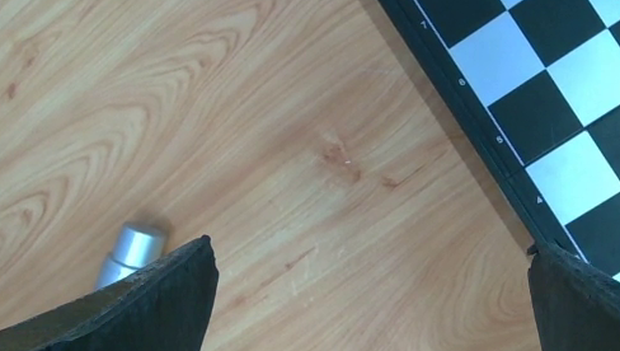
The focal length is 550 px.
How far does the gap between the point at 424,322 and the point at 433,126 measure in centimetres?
11.1

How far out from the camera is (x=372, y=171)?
31.1cm

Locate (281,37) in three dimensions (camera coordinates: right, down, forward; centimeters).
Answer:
(-1.5, -7.9, 32.1)

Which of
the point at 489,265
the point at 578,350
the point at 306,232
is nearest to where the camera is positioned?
the point at 578,350

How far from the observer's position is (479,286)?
298 millimetres

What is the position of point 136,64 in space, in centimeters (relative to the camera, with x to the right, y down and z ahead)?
(-10.2, -6.6, 34.3)

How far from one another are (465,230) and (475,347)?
0.067 m

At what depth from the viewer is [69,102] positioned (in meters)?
0.355

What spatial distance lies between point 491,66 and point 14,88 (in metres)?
0.288

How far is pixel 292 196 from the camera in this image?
323 mm

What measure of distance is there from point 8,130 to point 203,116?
0.423ft

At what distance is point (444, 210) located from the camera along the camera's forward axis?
0.302 metres

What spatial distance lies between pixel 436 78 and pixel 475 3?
0.043 m

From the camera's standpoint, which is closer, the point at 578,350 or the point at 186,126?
the point at 578,350

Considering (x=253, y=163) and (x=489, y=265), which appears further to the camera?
(x=253, y=163)

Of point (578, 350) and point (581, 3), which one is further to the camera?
point (581, 3)

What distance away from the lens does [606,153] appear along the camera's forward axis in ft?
0.853

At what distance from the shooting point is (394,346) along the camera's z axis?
1.022ft

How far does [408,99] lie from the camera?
0.305m

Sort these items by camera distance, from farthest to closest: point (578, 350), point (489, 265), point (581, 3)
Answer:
point (489, 265) > point (581, 3) > point (578, 350)

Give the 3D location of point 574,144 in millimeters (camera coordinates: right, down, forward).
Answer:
(134, -16, 264)

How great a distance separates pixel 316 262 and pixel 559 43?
0.582 feet

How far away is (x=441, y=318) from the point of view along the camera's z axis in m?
0.304
